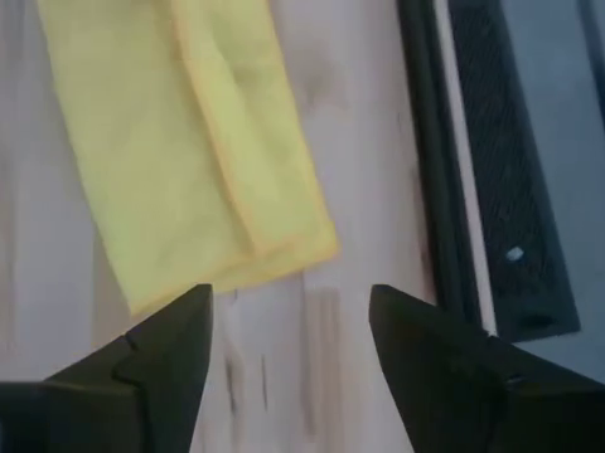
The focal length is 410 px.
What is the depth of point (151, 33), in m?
0.277
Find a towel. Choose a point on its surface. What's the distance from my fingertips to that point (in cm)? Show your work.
Where the fingertips would meet: at (293, 298), depth ≈ 10.9 cm
Towel: at (203, 190), depth ≈ 26.6 cm
Ahead = object depth − fingertip depth = 26.6 − 10.9 = 15.7 cm
Right of the fingertips ≈ -4.3 cm
Down from the fingertips ≈ -4.3 cm
Distance = √(ahead² + right² + down²) = √(15.7² + (-4.3)² + (-4.3)²) = 16.8 cm
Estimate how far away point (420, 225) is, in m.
0.293
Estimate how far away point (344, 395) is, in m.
0.262
